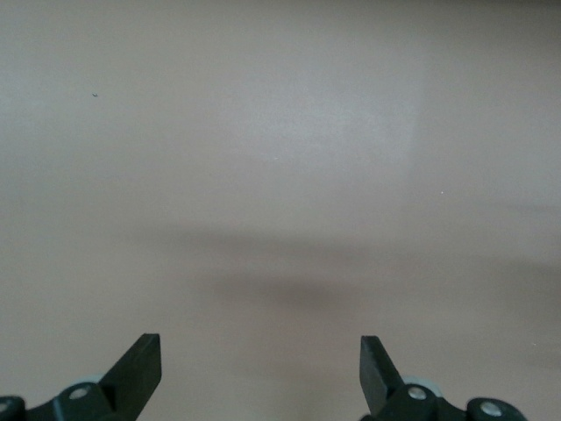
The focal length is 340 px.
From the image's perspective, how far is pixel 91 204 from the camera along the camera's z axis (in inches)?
22.27

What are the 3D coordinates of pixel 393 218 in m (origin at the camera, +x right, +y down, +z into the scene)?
(0.178, 0.007, 0.551)

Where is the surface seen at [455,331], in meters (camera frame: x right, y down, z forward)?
(0.293, 0.199, 0.575)

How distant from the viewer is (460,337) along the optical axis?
0.576 meters

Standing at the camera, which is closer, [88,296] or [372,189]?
[372,189]

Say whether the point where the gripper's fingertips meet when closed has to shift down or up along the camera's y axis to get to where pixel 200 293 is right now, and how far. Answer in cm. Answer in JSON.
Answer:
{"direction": "down", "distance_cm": 7.3}

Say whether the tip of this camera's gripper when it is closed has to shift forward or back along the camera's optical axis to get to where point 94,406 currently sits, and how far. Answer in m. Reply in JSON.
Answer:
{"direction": "back", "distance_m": 0.066}

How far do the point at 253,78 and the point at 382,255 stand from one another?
1.151 ft

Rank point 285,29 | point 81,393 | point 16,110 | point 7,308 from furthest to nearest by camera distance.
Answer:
point 7,308 → point 16,110 → point 285,29 → point 81,393

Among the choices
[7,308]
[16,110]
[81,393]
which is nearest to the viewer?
[81,393]

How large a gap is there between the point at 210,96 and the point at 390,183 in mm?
316

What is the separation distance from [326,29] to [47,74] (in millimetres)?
446

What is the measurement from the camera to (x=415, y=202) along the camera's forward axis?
546 millimetres

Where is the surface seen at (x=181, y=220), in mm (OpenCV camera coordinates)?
(-170, 10, 564)

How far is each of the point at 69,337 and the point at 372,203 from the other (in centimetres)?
57.8

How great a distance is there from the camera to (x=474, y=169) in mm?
534

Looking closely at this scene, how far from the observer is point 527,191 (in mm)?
536

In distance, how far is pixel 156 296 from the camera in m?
0.585

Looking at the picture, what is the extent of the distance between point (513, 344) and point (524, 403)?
0.114 meters

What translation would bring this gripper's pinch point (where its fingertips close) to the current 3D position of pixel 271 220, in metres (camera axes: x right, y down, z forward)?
(-0.009, -0.052, 0.394)

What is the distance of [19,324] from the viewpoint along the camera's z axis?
600mm

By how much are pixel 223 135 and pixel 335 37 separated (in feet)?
0.744

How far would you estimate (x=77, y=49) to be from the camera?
52.9 centimetres

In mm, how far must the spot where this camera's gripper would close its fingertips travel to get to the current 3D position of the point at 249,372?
489

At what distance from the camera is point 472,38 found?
50.5 cm

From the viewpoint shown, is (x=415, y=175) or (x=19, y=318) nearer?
(x=415, y=175)

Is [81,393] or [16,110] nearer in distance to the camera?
[81,393]
